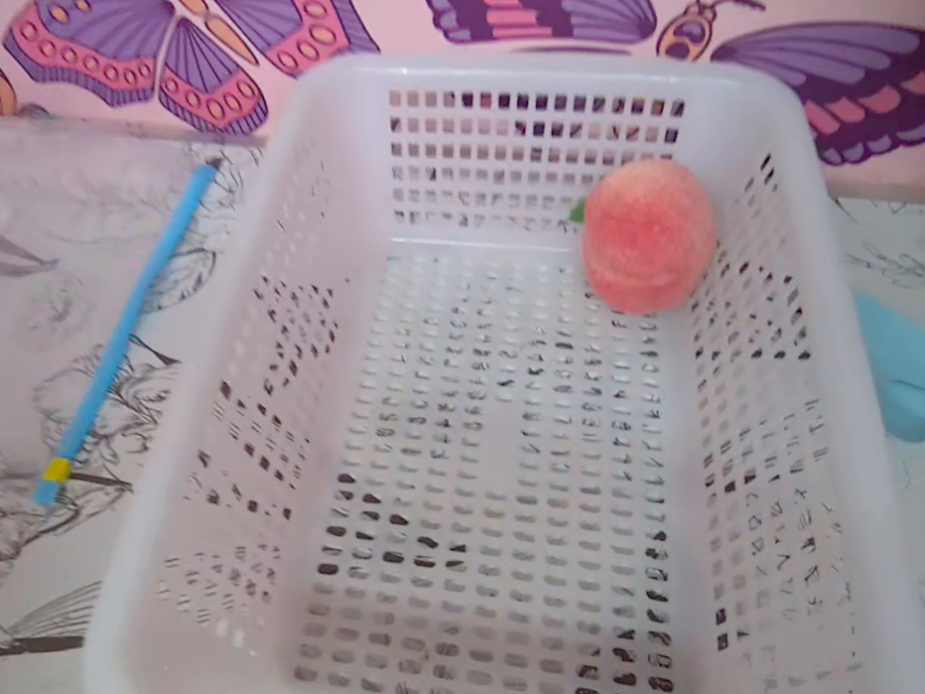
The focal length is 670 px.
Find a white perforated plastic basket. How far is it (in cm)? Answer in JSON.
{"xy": [507, 556], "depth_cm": 33.4}
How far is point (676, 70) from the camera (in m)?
0.358
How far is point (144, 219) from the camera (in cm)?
48.3
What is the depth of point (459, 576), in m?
0.331
